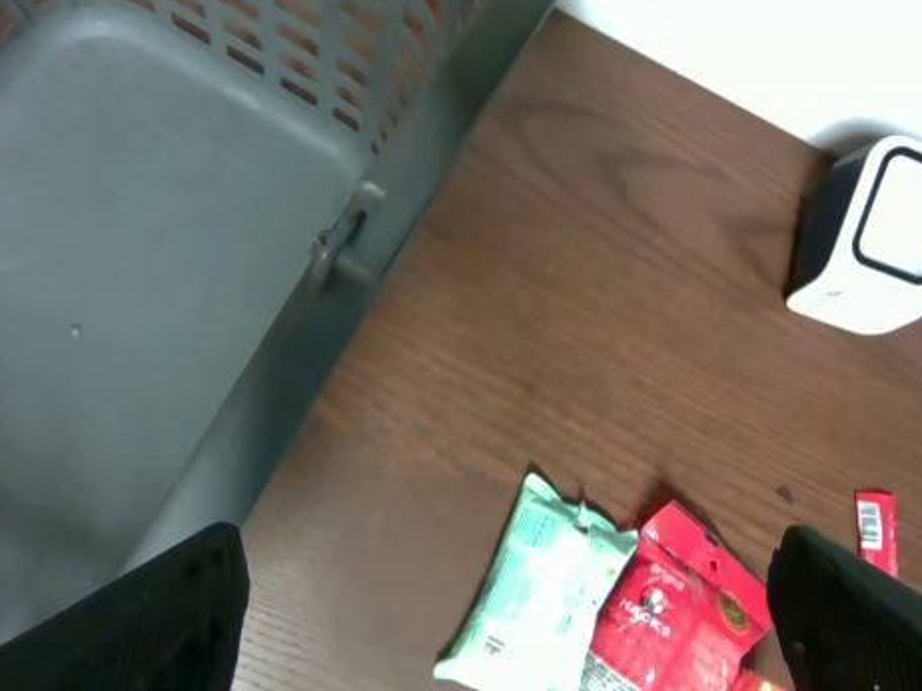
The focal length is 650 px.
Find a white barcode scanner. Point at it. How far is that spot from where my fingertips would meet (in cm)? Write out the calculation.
Where the fingertips would meet: at (497, 561), depth ≈ 9.5 cm
White barcode scanner: at (883, 222), depth ≈ 44.4 cm
Forward = object depth - fingertip depth = 44.4 - 9.5 = 34.9 cm
Right of the fingertips ≈ 26.2 cm
Down from the fingertips ≈ -10.9 cm
Distance = sqrt(forward^2 + right^2 + down^2) = sqrt(34.9^2 + 26.2^2 + (-10.9)^2) = 45.0 cm
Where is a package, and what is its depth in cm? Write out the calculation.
Position in the image: (519, 650)
Edges: (487, 577), (594, 627)
Size in the image = sqrt((594 - 487)^2 + (627 - 577)^2) = 118 px
Physical size ≈ 7.1 cm
Depth = focal length * physical size / size in the image = 650 * 7.1 / 118 = 39.1 cm
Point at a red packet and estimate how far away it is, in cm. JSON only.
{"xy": [879, 508], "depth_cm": 48.4}
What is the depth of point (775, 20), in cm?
43.9
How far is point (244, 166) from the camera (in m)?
0.397
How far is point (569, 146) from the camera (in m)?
0.480
